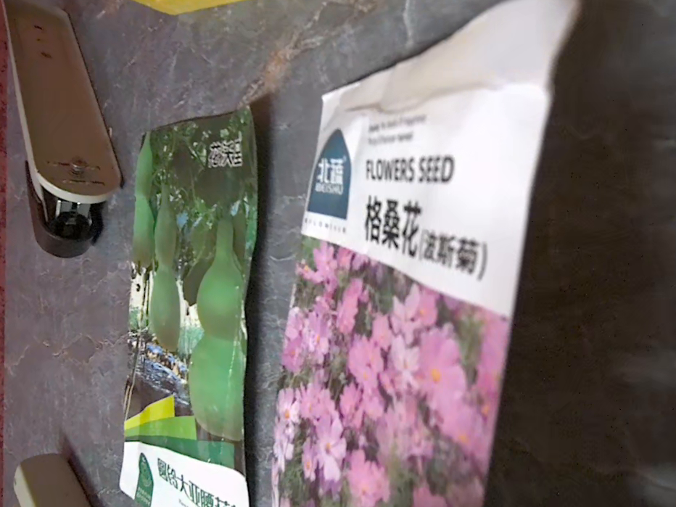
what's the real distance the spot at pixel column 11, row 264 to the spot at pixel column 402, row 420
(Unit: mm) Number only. 479
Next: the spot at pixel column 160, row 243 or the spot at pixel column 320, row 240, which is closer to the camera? spot at pixel column 320, row 240
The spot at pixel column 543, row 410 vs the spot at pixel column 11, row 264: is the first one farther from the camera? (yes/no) No
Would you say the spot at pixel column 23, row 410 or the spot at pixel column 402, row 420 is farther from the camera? spot at pixel column 23, row 410
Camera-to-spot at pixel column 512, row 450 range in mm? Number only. 109
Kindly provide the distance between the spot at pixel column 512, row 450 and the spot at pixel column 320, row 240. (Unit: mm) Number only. 72
